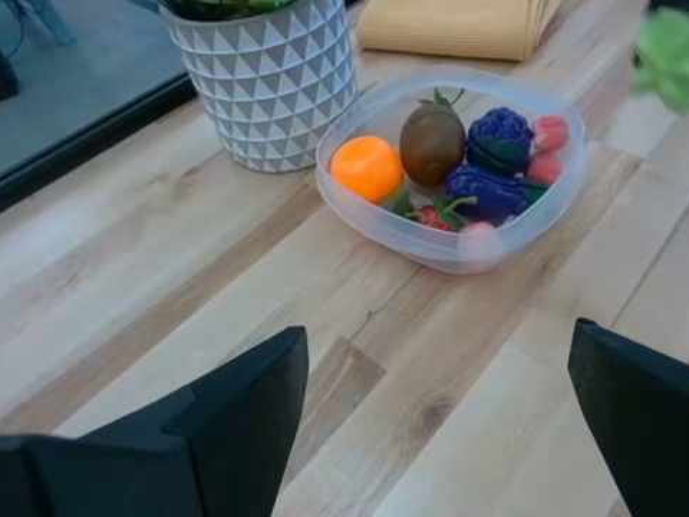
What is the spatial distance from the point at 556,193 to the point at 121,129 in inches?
15.90

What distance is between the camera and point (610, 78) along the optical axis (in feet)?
1.366

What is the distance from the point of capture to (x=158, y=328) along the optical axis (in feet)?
1.063

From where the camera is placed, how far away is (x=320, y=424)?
263 millimetres

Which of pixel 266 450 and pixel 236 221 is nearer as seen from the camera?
pixel 266 450

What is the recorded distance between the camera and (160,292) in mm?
344

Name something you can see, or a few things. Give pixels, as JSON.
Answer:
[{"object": "clear tupperware", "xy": [452, 164]}]

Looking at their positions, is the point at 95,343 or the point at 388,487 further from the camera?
the point at 95,343

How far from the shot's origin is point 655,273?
11.12 inches

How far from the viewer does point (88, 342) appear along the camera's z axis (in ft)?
1.073

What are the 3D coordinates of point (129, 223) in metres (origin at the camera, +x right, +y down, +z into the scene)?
(-0.173, -0.028, 0.396)

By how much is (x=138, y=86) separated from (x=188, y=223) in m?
2.269

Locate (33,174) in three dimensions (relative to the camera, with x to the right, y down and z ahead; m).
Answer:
(-0.273, -0.074, 0.438)

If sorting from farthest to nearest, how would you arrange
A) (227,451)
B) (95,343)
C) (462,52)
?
(462,52) → (95,343) → (227,451)

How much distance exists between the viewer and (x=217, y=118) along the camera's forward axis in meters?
0.379

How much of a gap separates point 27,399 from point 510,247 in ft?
1.028

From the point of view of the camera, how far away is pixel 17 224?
41.8 cm

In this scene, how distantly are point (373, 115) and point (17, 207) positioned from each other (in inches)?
12.57
